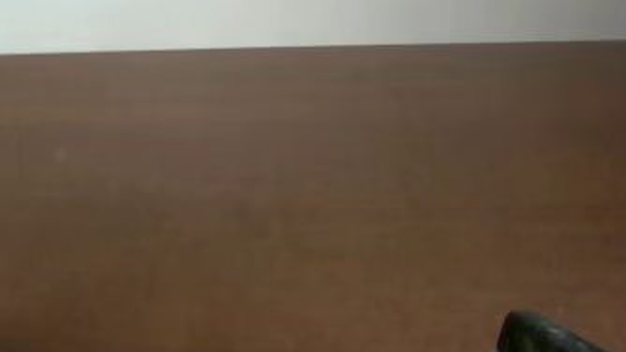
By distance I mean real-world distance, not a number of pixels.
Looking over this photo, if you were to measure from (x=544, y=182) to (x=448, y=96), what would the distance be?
0.426 feet

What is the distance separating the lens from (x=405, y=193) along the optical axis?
1.391 ft

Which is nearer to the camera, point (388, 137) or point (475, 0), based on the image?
point (388, 137)

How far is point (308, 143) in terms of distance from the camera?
1.546ft

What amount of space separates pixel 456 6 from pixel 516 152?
8.10 inches

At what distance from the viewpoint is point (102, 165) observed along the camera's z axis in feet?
1.43

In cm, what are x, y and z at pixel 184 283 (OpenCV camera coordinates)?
(-7.3, 6.1, 34.3)

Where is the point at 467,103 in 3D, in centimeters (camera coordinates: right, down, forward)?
(12.5, -6.1, 53.1)

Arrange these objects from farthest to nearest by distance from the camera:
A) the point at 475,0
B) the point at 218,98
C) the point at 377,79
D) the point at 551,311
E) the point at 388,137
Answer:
the point at 475,0 > the point at 377,79 > the point at 218,98 > the point at 388,137 > the point at 551,311

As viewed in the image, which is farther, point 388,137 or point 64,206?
point 388,137

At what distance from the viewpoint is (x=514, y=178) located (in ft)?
1.46

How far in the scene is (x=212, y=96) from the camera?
0.53 m

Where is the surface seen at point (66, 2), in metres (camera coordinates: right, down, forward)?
(-0.247, -0.174, 0.571)

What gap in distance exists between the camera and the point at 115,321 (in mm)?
317

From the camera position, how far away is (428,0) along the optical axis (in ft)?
2.00

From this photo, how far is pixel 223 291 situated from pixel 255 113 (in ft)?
0.67

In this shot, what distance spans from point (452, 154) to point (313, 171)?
104 millimetres

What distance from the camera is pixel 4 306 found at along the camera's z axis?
12.56 inches

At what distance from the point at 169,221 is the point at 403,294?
14.8 cm

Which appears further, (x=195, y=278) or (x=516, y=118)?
(x=516, y=118)

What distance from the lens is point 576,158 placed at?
46.8 cm

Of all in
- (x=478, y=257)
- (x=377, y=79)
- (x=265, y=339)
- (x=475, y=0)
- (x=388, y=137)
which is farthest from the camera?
(x=475, y=0)

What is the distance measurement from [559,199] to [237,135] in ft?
0.74
